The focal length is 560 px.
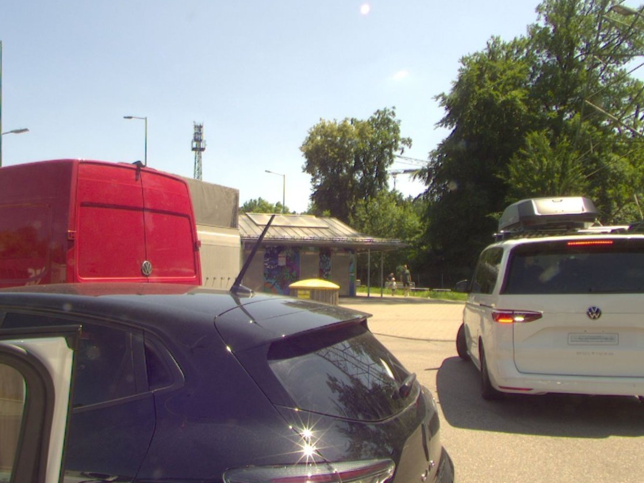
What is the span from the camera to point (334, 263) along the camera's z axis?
30743 mm

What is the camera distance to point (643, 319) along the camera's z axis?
5951 mm

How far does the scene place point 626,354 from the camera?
5.95 metres

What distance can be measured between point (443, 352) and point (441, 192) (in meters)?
47.9

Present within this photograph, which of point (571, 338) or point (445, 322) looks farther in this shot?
point (445, 322)

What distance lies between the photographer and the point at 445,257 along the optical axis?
185 feet

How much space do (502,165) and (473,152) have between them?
4.13 metres

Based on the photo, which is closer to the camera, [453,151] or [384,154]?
[453,151]

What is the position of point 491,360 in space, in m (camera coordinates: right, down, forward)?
(1.83, 1.26, 6.50)

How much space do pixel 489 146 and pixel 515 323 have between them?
170 feet

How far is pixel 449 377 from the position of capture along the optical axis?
8547 millimetres

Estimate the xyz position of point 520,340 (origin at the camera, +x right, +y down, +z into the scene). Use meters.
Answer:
(2.03, 1.00, 6.19)

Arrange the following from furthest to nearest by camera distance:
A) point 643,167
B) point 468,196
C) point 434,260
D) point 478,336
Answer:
point 643,167
point 434,260
point 468,196
point 478,336

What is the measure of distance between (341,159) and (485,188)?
15878 millimetres

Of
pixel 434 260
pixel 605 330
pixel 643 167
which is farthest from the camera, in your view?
pixel 643 167

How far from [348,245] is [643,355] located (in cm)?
2352

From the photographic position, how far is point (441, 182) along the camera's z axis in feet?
175

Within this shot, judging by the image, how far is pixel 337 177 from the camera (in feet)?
218

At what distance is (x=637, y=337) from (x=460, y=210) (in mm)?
46785

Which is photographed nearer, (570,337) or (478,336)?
(570,337)

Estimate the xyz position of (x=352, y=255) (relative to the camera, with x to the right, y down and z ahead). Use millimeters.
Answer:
(1547, 745, 31090)

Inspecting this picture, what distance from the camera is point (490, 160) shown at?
5525 centimetres

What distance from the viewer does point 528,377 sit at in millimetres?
6029
